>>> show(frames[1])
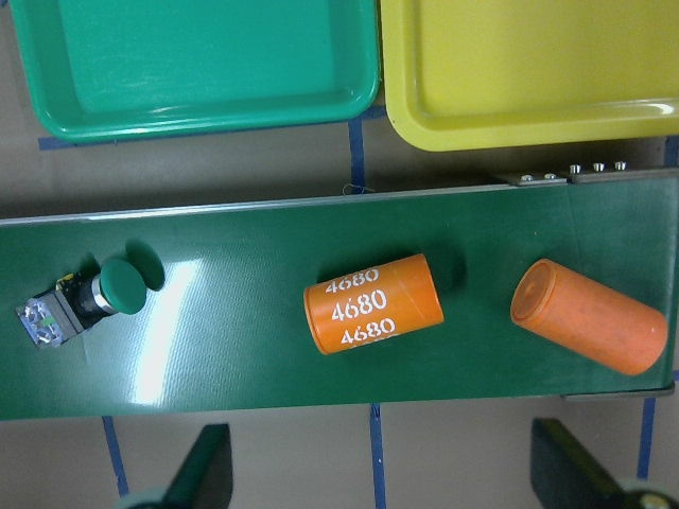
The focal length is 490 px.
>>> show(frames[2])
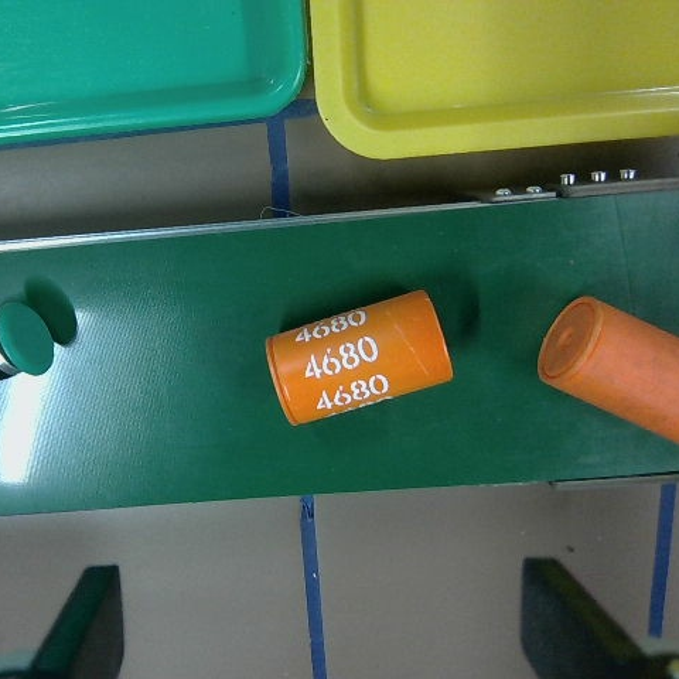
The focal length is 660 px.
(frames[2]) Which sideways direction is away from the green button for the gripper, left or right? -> right
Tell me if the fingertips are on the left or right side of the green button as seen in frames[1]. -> right
